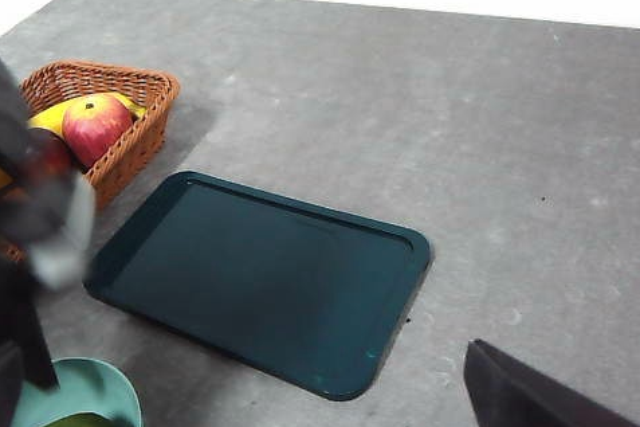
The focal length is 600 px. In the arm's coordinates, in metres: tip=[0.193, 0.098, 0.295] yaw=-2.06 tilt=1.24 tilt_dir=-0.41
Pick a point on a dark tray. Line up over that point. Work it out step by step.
Dark tray: at (299, 288)
Where the gripper would land: below the image
Offset right in the image ≈ -0.011 m
Offset up in the image ≈ 0.250 m
Image right, in the arm's axes = (cos(yaw), sin(yaw)) = (cos(-2.06), sin(-2.06)) = (-0.470, -0.883)
Image up, in the arm's axes = (-sin(yaw), cos(yaw)) = (0.883, -0.470)
Move = offset right × image right + offset up × image up = -0.011 × (-0.470, -0.883) + 0.250 × (0.883, -0.470) = (0.226, -0.108) m
Target = tip + move = (0.193, 0.098) + (0.226, -0.108) = (0.419, -0.010) m
Distance to move = √(0.226² + (-0.108)²) = 0.250 m
Lined up already (within 0.02 m)? 0.250 ≥ 0.02, so no
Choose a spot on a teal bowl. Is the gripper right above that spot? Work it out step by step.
Teal bowl: at (93, 386)
Where the gripper would land: below the image
Offset right in the image ≈ -0.154 m
Offset up in the image ≈ 0.161 m
Image right, in the arm's axes = (cos(yaw), sin(yaw)) = (cos(-2.06), sin(-2.06)) = (-0.470, -0.883)
Image up, in the arm's axes = (-sin(yaw), cos(yaw)) = (0.883, -0.470)
Move = offset right × image right + offset up × image up = -0.154 × (-0.470, -0.883) + 0.161 × (0.883, -0.470) = (0.215, 0.060) m
Target = tip + move = (0.193, 0.098) + (0.215, 0.060) = (0.408, 0.158) m
Distance to move = √(0.215² + 0.060²) = 0.223 m
Lined up (within 0.02 m)? 0.223 ≥ 0.02, so no
